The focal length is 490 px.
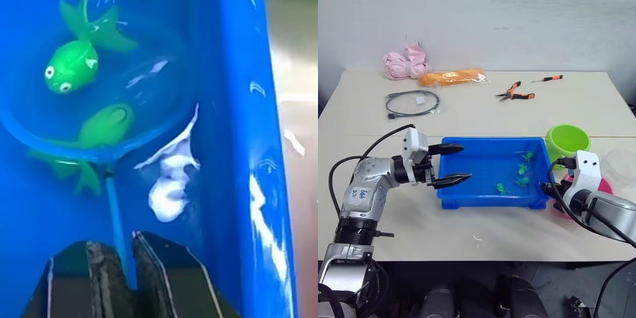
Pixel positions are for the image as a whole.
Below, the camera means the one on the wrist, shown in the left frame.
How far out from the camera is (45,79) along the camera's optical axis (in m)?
0.17

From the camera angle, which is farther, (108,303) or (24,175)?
(24,175)

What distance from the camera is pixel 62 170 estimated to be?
0.547 ft

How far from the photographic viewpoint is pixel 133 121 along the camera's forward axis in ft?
0.54

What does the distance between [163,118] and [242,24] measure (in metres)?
0.06

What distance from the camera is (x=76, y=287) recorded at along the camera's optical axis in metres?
0.07

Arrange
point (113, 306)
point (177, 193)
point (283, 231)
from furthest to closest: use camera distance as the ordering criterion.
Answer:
point (177, 193)
point (283, 231)
point (113, 306)

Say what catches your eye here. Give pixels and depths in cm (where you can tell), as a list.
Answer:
- net (93, 101)
- blue tub (246, 147): 10.5 cm

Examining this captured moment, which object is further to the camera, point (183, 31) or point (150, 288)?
point (183, 31)

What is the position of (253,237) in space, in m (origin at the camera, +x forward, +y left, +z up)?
(0.098, -0.018, -0.015)

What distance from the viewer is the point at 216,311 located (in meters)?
0.07

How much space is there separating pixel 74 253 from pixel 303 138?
12.5 cm

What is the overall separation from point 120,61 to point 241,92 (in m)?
0.07

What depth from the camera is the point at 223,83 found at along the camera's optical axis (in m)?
0.12

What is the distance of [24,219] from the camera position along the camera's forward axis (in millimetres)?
165

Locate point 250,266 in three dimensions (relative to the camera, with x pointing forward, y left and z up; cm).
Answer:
(9.6, -1.7, -2.1)

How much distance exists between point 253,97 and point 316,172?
8.1 cm

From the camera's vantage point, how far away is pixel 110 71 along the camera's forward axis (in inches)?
6.84
